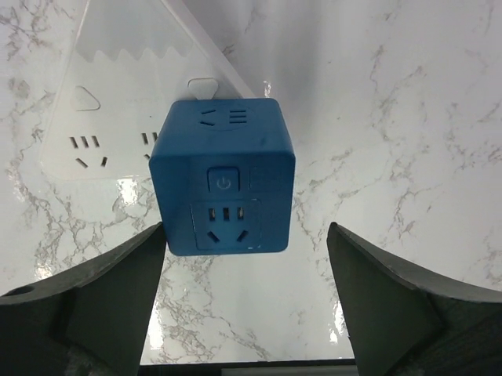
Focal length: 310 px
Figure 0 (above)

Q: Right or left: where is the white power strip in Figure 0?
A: left
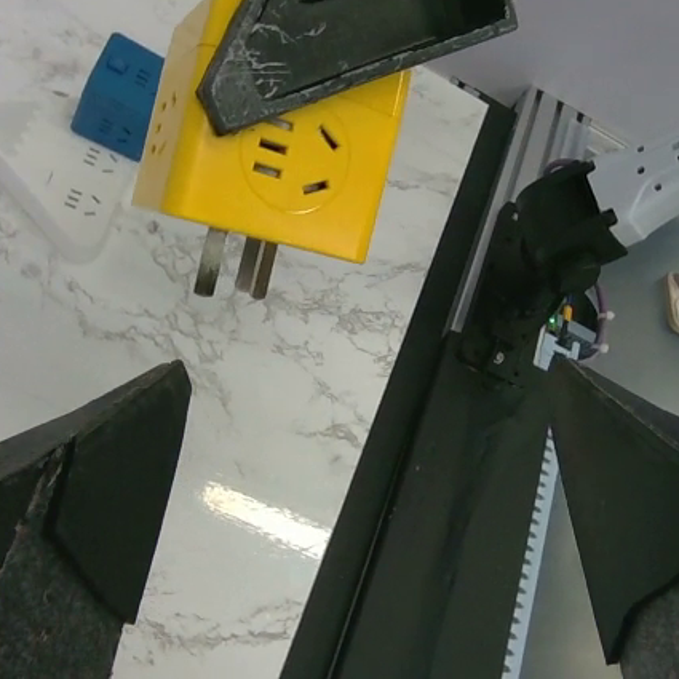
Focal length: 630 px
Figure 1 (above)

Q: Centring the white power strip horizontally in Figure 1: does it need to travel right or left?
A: right
